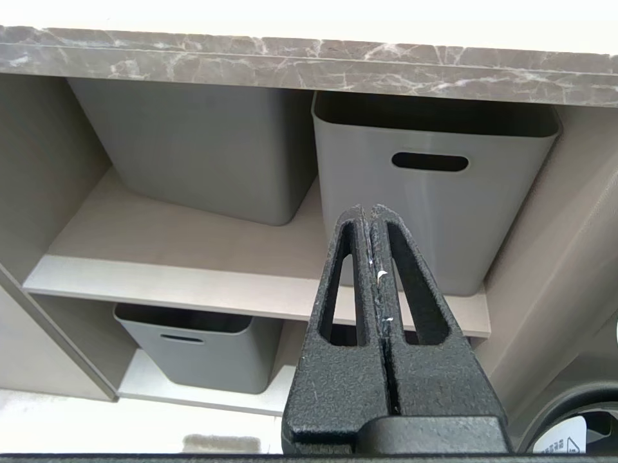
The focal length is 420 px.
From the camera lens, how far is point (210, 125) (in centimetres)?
61.0

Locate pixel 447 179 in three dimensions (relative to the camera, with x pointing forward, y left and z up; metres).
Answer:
(0.453, -0.152, 0.057)

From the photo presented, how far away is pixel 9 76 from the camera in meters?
0.628

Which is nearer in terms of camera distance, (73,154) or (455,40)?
(455,40)

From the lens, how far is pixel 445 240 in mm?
532

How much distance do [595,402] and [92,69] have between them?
0.472m

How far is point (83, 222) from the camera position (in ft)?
2.549

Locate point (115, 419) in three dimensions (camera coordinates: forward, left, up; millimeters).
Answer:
(975, 441, -430)

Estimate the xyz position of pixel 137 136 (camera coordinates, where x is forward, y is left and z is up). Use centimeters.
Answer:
(68.0, 27.2, 15.1)

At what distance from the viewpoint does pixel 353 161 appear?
457 mm

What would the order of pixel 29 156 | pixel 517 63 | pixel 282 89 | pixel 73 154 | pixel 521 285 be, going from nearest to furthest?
pixel 517 63 < pixel 521 285 < pixel 282 89 < pixel 29 156 < pixel 73 154

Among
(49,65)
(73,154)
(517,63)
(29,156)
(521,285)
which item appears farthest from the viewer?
(73,154)

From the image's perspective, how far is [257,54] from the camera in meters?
0.289

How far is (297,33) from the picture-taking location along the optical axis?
0.917ft

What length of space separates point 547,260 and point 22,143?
2.449 feet

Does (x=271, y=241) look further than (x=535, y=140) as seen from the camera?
Yes

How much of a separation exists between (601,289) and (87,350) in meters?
0.886

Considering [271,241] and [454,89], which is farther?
[271,241]

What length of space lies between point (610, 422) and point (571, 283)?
145mm

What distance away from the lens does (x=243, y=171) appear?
2.180 ft

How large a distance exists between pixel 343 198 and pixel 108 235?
46.6 cm

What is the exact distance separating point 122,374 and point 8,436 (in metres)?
0.270

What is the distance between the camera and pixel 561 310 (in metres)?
0.442
